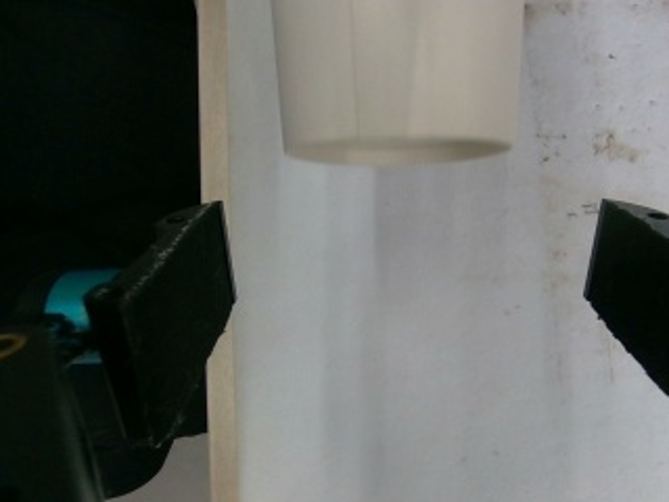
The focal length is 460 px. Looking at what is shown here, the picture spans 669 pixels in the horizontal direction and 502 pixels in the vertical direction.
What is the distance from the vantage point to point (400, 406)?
196 millimetres

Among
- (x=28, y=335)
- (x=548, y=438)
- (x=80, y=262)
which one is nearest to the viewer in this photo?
(x=28, y=335)

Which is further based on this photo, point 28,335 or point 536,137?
point 536,137

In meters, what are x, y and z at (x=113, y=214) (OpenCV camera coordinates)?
(-0.183, -0.031, 0.396)

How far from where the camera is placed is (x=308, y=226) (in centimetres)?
20.5

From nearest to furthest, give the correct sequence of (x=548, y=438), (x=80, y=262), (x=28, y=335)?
(x=28, y=335), (x=548, y=438), (x=80, y=262)

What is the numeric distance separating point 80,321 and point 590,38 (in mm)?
233

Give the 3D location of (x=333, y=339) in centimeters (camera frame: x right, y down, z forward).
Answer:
(0.0, 3.9, 20.1)

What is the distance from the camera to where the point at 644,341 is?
83 millimetres

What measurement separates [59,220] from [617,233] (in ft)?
1.36

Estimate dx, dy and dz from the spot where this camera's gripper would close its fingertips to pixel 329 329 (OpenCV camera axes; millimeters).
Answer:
(-20, 28, 90)

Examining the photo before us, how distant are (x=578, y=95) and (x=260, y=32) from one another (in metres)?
0.15

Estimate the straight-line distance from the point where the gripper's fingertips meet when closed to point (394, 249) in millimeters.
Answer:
91

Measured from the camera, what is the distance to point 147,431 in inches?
2.93

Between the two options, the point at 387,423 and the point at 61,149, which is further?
the point at 61,149

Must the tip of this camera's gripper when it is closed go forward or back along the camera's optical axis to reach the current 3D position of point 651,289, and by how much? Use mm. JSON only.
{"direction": "back", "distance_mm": 31}

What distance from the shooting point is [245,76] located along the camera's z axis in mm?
213

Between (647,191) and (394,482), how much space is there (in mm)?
173

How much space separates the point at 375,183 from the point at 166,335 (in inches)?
5.57

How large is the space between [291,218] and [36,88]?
11.19 inches

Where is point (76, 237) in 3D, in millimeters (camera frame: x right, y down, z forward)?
(-208, -11, 387)

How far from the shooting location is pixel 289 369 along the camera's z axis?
201 millimetres

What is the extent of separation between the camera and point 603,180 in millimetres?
198

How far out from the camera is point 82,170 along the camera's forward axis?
38.2cm

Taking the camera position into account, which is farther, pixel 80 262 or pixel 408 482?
pixel 80 262

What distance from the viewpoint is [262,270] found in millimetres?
205

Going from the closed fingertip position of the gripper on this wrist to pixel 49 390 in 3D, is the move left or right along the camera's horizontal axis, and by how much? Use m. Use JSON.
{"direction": "left", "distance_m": 0.053}
